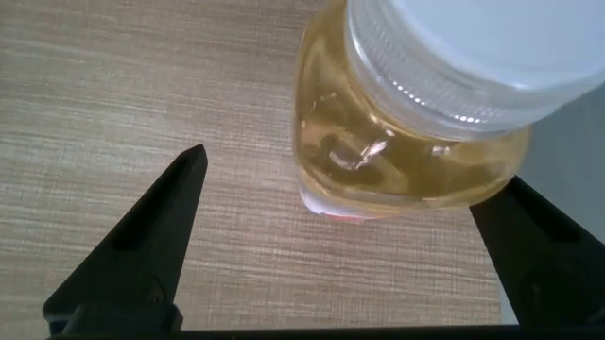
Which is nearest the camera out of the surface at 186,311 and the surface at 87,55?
surface at 186,311
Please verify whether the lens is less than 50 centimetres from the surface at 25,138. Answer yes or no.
Yes
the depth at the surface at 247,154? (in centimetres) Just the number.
22.4
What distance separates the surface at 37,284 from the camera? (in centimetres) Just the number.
20.3
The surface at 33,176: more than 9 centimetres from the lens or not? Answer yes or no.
Yes
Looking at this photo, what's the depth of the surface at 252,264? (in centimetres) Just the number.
20.7
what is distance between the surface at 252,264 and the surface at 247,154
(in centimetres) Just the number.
7.7
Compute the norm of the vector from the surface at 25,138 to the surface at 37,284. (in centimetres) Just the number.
10.4
